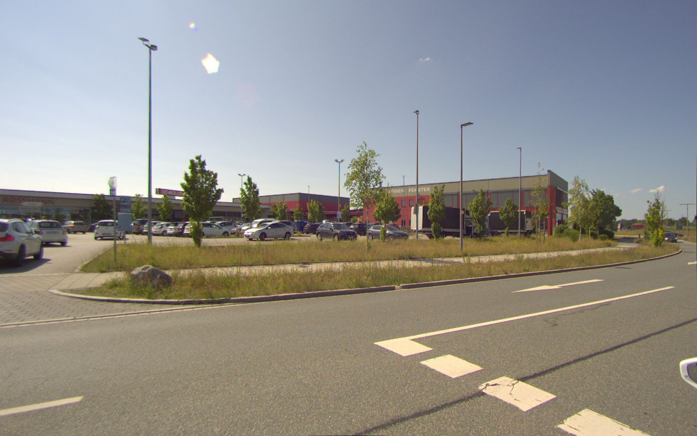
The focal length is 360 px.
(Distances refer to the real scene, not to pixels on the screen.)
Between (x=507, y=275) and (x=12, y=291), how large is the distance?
13.3 metres

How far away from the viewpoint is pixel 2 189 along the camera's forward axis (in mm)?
54600

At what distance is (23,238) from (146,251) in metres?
4.38

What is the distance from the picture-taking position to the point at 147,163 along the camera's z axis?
61.8ft

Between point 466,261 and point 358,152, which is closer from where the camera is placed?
point 466,261

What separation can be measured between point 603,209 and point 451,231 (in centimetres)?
3419

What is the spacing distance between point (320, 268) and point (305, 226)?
38.1 m

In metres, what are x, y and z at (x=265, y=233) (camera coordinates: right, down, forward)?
(-7.20, 1.01, 30.21)

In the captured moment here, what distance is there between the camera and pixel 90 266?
36.7 feet

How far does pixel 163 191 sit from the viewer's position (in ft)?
157

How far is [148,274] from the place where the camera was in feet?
26.6

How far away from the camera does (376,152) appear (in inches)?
721

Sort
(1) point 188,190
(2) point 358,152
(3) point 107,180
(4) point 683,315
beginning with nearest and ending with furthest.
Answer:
(4) point 683,315 < (3) point 107,180 < (2) point 358,152 < (1) point 188,190

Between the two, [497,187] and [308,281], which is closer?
[308,281]

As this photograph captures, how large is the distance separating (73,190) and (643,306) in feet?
252

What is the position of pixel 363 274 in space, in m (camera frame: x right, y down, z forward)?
(0.34, 1.40, 9.61)

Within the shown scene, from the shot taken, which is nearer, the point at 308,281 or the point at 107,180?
the point at 308,281

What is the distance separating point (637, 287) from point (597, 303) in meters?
3.32

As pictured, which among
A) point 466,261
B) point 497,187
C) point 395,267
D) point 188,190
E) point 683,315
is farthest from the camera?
point 497,187

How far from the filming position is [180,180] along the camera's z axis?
62.8ft

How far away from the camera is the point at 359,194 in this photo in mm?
18443

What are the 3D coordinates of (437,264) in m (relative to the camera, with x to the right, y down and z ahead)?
(3.29, 1.63, 13.70)

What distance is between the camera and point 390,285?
371 inches
